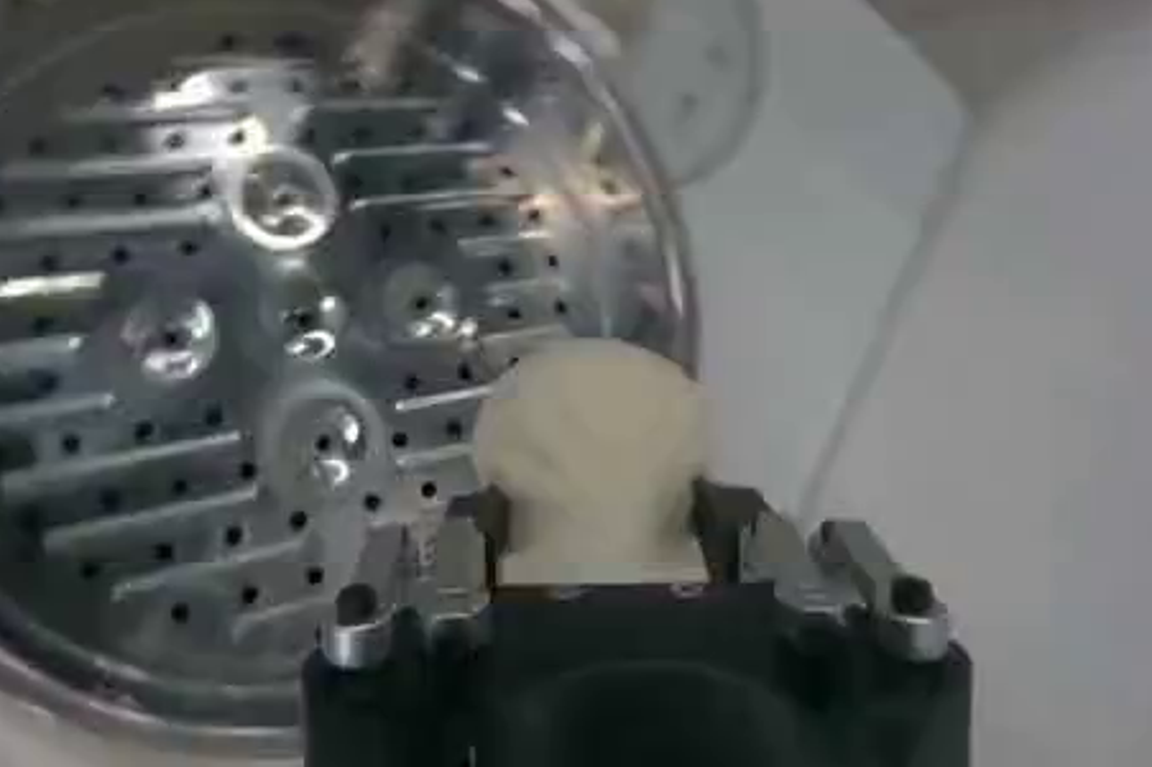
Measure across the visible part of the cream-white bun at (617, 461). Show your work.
Physical span ~ 5.1 cm
Edges: (478, 461), (706, 461)
Apparent span = 706 - 478 = 228 px
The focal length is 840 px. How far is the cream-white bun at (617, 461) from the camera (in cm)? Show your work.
Distance = focal length * physical span / apparent span = 840 * 5.1 / 228 = 18.8 cm
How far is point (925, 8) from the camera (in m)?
1.098
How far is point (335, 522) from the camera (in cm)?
33.4
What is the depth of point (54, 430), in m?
0.302
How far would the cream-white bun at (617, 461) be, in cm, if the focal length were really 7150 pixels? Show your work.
Distance = focal length * physical span / apparent span = 7150 * 5.1 / 228 = 159.9 cm
